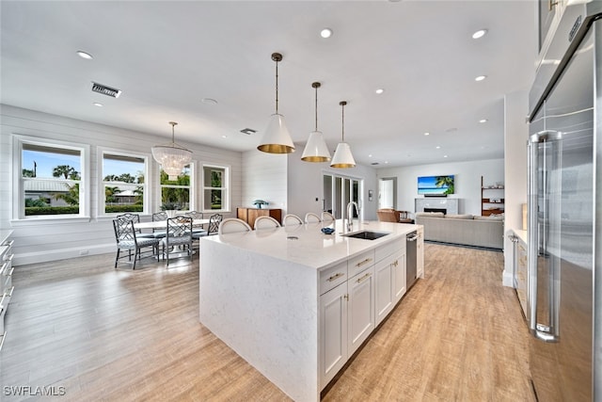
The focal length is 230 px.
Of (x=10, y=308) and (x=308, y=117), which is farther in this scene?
(x=308, y=117)

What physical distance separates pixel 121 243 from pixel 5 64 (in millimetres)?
2863

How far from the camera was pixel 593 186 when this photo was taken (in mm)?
694

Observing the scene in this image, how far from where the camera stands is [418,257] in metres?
3.56

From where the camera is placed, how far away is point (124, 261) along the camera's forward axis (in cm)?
460

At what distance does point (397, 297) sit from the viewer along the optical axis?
265cm

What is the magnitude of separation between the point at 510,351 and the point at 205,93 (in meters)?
4.65

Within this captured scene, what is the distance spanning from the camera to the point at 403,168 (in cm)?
1154

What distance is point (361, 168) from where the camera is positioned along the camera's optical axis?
1076 cm

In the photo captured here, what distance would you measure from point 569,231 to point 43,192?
7048 millimetres

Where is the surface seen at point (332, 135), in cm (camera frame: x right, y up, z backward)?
(80, 167, -587)

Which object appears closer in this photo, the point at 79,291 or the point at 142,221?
the point at 79,291

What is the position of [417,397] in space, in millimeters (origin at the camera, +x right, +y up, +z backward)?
(759, -1284, -1510)

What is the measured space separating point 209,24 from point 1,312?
3.22 meters

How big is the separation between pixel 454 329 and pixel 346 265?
156 cm

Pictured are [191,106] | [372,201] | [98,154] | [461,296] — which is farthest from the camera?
[372,201]

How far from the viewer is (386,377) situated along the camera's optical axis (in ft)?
5.51

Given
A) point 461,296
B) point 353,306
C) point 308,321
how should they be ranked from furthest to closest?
1. point 461,296
2. point 353,306
3. point 308,321

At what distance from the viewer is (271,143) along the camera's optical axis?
94.1 inches

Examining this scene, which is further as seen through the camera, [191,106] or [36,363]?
[191,106]

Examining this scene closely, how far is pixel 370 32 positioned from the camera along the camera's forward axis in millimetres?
2221

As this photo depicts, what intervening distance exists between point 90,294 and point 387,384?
3.70 meters

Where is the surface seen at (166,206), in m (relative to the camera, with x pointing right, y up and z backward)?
(-3.57, -0.15, -6.15)
